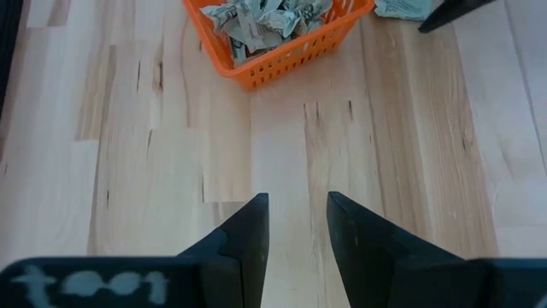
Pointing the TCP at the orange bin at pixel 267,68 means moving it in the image up.
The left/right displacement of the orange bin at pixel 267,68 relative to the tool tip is 1.7 cm to the left.
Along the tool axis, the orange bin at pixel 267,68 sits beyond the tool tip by 11.1 cm.
